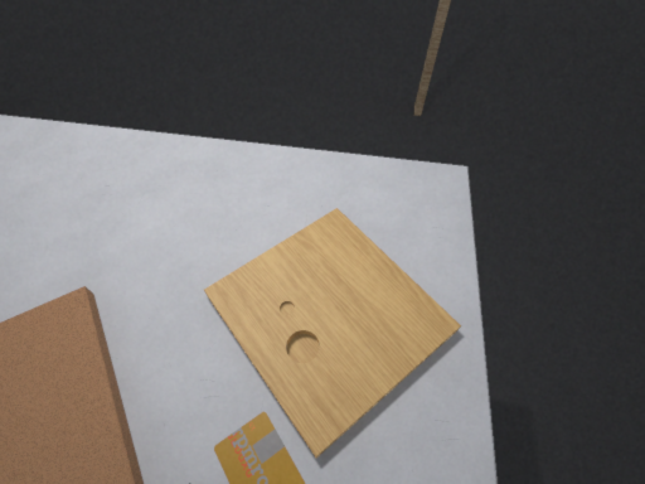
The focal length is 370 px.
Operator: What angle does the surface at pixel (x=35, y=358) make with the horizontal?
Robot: 0 deg
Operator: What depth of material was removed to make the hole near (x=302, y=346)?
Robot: 0.01 m
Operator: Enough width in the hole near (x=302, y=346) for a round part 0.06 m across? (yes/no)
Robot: No
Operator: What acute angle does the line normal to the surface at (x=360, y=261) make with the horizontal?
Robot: 90 deg
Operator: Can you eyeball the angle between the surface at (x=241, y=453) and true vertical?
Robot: 90 deg
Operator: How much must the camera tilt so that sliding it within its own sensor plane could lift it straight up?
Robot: 55 deg
